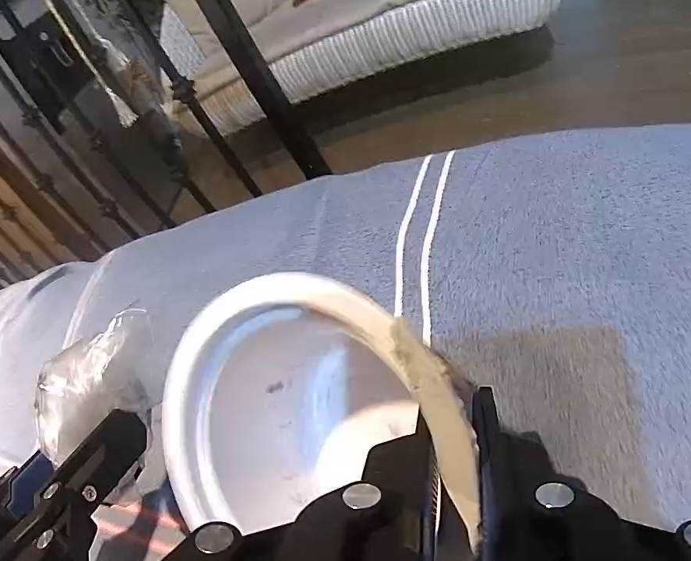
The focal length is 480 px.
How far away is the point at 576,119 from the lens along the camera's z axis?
3.133ft

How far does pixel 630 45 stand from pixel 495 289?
1.305m

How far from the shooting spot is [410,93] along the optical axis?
1339mm

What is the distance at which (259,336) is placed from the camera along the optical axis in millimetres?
137

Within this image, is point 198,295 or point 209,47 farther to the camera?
point 209,47

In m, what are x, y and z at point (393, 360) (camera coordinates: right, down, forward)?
(0.010, 0.017, 0.099)

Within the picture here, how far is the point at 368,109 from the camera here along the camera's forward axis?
138.6 centimetres

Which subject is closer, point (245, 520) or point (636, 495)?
point (636, 495)

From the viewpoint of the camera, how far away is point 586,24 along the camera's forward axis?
1.209 meters

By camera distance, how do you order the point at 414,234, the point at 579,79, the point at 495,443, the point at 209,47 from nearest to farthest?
the point at 495,443
the point at 414,234
the point at 579,79
the point at 209,47

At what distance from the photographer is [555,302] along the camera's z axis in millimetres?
159

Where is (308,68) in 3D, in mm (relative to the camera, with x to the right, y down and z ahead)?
(-109, -502, 1072)

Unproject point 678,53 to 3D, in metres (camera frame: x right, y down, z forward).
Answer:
(0.838, -0.625, 0.941)

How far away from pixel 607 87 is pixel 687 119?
23.9cm

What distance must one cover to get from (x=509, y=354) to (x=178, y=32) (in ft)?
5.135

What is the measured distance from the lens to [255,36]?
130.2 centimetres

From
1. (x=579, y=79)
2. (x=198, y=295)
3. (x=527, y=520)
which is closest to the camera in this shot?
(x=527, y=520)

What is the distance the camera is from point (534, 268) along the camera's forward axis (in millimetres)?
173

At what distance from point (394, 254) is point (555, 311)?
0.268ft

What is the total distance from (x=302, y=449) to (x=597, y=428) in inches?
3.62

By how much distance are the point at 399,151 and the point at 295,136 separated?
1.738 ft

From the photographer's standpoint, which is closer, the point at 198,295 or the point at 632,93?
the point at 198,295

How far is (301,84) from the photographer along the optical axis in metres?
1.107
